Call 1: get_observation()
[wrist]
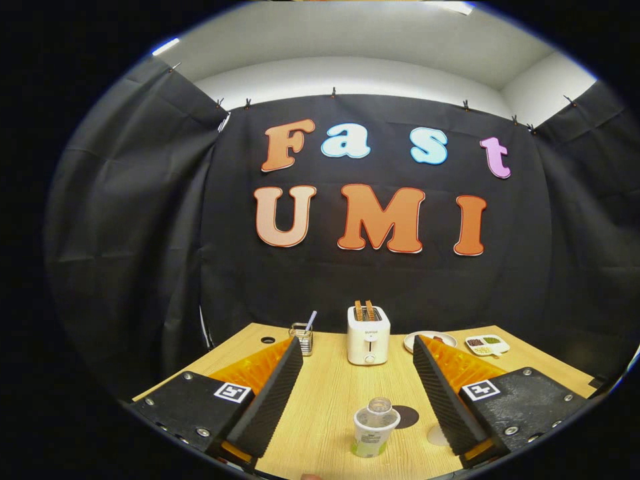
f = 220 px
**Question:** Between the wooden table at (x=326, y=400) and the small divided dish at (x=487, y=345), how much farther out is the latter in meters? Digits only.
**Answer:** 0.131

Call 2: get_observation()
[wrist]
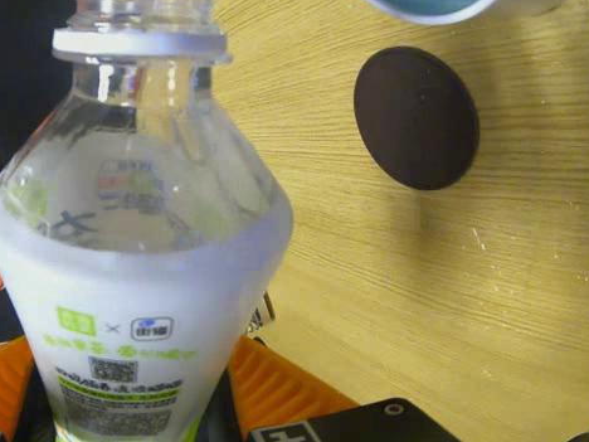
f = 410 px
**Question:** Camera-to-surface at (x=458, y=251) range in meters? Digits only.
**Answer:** 0.315

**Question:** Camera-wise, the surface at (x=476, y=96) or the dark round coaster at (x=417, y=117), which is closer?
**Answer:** surface at (x=476, y=96)

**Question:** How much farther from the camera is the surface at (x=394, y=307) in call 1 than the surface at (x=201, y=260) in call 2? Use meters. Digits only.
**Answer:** 0.752

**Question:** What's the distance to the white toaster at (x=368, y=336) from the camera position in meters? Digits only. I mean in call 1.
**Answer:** 0.531

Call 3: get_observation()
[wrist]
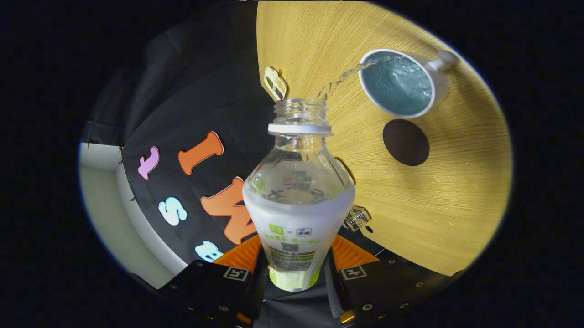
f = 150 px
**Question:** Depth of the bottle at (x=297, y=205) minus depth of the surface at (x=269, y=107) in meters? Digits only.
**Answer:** -0.665

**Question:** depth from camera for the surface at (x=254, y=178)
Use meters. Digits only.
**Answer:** 0.080

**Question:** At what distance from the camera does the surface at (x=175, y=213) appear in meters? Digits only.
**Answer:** 0.669

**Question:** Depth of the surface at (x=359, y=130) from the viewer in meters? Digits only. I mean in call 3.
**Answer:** 0.349

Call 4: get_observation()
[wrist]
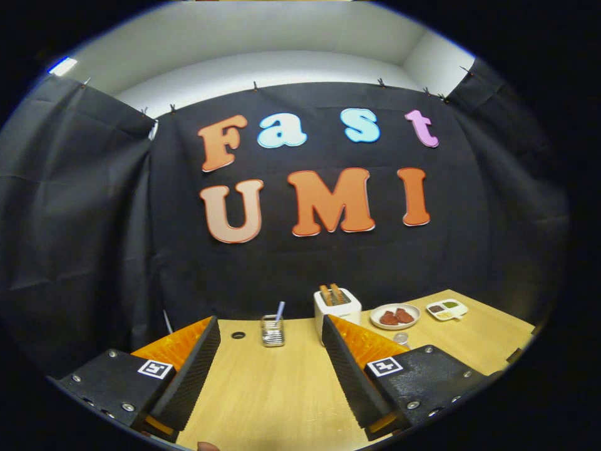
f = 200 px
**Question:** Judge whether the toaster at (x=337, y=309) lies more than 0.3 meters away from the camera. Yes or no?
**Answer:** Yes

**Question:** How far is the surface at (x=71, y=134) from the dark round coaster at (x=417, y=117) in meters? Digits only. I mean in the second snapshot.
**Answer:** 0.273

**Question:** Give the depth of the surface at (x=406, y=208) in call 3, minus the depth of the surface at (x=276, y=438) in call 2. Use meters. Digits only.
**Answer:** 0.251

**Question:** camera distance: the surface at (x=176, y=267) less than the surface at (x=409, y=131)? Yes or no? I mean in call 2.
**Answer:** Yes

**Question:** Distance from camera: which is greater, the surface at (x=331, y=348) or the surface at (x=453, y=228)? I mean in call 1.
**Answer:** surface at (x=453, y=228)

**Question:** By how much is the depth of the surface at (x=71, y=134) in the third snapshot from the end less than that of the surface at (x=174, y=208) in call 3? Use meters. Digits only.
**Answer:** 0.604

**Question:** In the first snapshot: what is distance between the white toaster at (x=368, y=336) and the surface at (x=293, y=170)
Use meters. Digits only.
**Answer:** 0.821

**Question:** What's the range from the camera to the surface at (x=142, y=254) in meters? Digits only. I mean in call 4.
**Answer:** 0.720

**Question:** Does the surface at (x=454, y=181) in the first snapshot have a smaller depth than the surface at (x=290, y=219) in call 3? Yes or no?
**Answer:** No

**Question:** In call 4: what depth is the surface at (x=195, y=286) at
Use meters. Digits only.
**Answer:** 0.827

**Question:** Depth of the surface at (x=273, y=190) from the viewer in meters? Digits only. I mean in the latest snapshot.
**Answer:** 0.855

